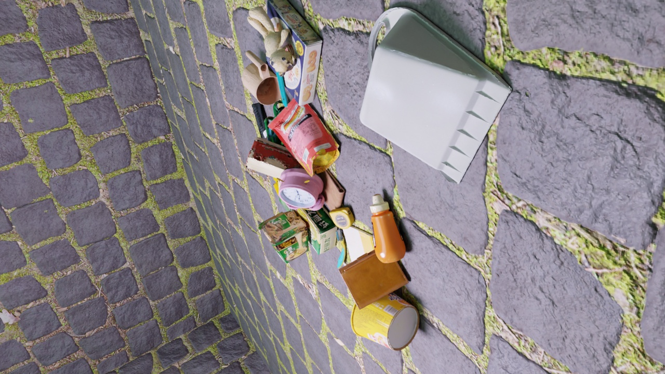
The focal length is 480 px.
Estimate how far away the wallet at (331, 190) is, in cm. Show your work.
Edge pixels: (328, 169), (337, 208)
True size ≈ 10.5 cm
Size in pixels = √((337 − 328)² + (208 − 169)²) = 40 px
Depth = focal length × true size ÷ size in pixels = 480 × 10.5 ÷ 40 = 126.0 cm
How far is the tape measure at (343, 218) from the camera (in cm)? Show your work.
Edge pixels: (335, 209), (347, 228)
True size ≈ 5.9 cm
Size in pixels = √((347 − 335)² + (228 − 209)²) = 22 px
Depth = focal length × true size ÷ size in pixels = 480 × 5.9 ÷ 22 = 128.7 cm
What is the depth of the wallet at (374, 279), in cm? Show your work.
Edge pixels: (348, 289), (399, 263)
True size ≈ 13.2 cm
Size in pixels = √((399 − 348)² + (289 − 263)²) = 57 px
Depth = focal length × true size ÷ size in pixels = 480 × 13.2 ÷ 57 = 111.2 cm
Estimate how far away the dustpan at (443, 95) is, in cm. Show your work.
Edge pixels: (369, 36), (496, 118)
True size ≈ 25.2 cm
Size in pixels = √((496 − 369)² + (118 − 36)²) = 151 px
Depth = focal length × true size ÷ size in pixels = 480 × 25.2 ÷ 151 = 80.1 cm
